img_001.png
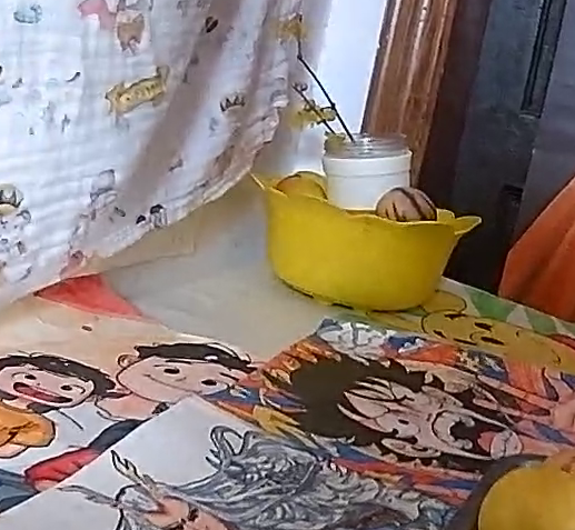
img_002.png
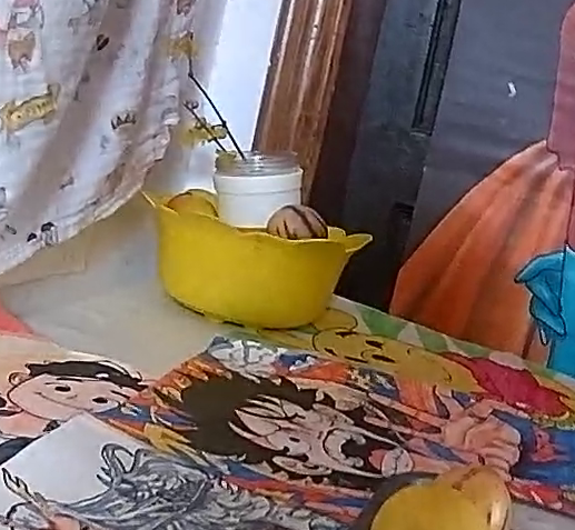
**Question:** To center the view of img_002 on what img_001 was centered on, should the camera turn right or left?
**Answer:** left

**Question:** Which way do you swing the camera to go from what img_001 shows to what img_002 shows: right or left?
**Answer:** right

